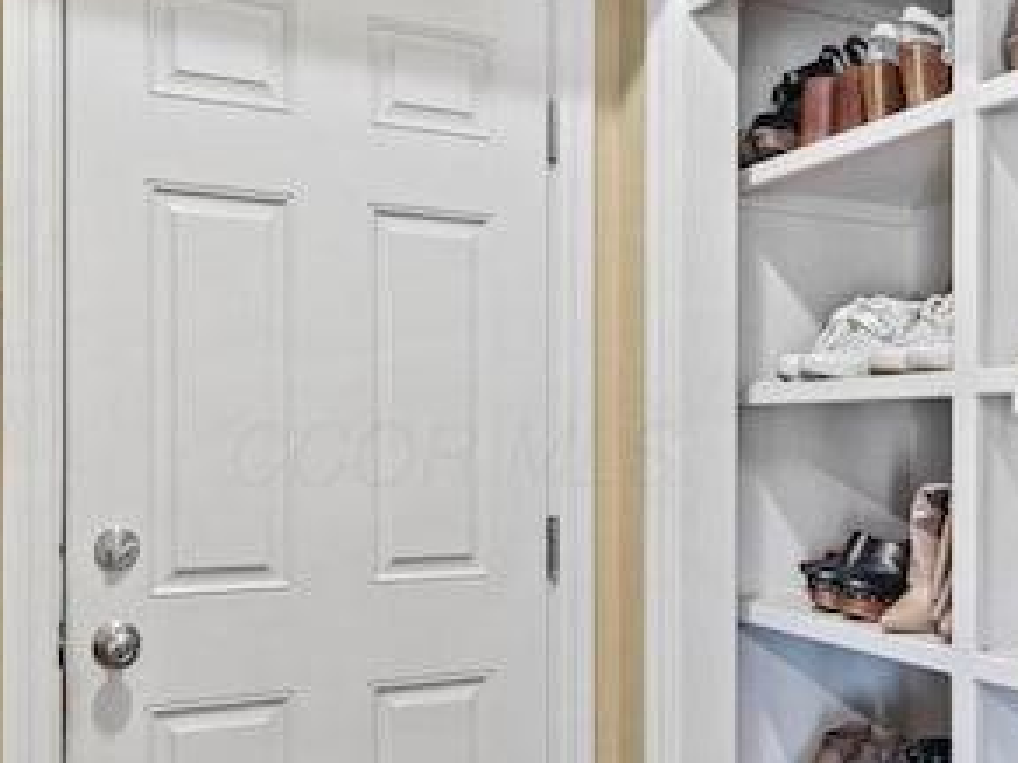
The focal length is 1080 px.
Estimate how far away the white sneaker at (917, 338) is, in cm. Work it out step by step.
Edges: (874, 349), (954, 349)
Actual size across the view ~ 11.6 cm
Size in pixels = 954 - 874 = 80 px
Depth = focal length * actual size / size in pixels = 1080 * 11.6 / 80 = 156.6 cm
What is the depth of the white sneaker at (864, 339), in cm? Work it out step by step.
Edges: (799, 374), (919, 300)
Actual size across the view ~ 22.2 cm
Size in pixels = sqrt((919 - 799)**2 + (374 - 300)**2) = 141 px
Depth = focal length * actual size / size in pixels = 1080 * 22.2 / 141 = 170.0 cm
